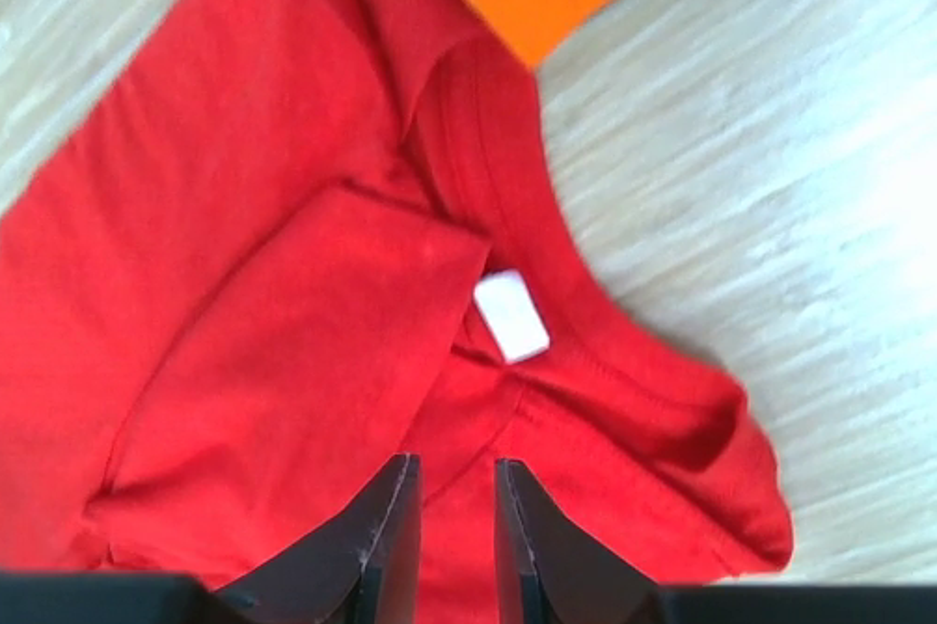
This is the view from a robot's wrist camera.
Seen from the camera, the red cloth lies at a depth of 25.6 centimeters.
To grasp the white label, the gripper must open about 1.5 centimeters.
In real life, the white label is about 2.7 centimeters long.
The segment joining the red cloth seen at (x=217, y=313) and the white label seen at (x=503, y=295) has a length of 10.5 centimeters.
